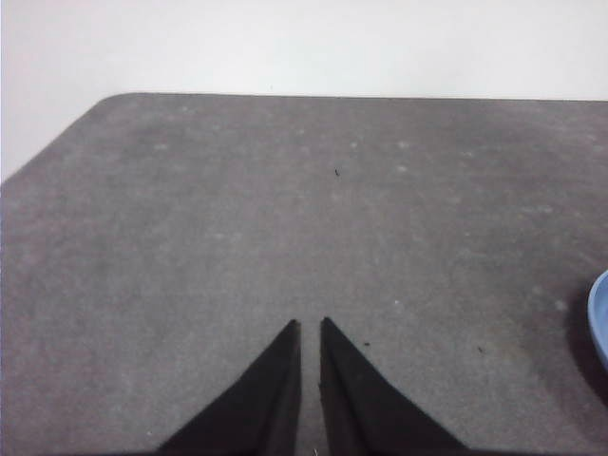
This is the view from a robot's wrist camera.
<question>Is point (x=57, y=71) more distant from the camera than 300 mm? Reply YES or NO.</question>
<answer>YES</answer>
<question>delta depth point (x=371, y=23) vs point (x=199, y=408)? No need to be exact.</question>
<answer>by 418 mm</answer>
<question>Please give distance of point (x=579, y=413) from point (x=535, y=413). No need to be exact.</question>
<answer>My estimate is 25 mm.</answer>
